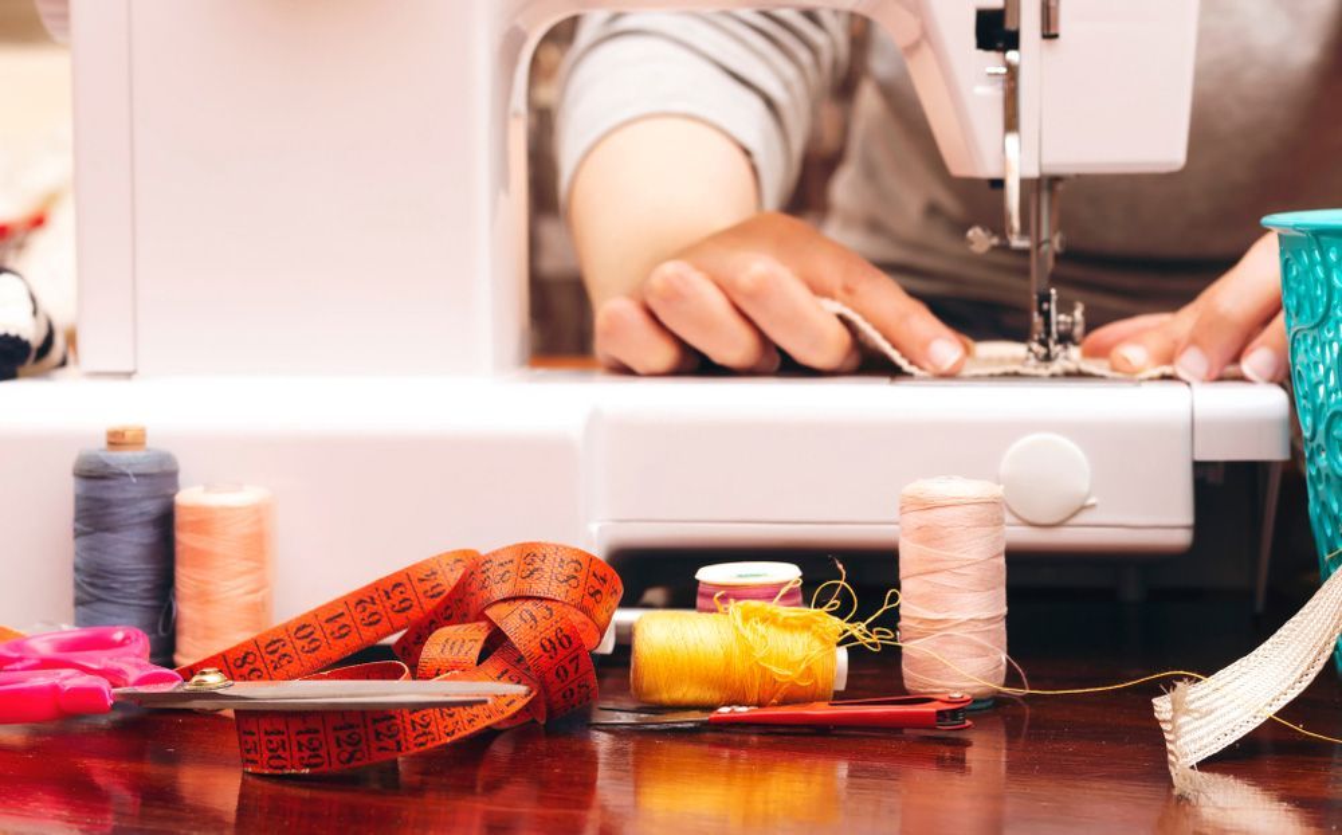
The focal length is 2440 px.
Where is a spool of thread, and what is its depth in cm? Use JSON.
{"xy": [125, 538], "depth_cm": 76.6}
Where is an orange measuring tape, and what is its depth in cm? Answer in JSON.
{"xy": [439, 639], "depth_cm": 71.0}
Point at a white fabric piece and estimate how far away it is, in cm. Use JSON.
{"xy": [995, 357], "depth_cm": 89.2}
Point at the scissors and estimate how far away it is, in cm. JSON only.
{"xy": [809, 714], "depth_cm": 69.4}
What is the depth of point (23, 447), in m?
0.796
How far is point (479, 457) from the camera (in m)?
0.784
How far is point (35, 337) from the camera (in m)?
0.866
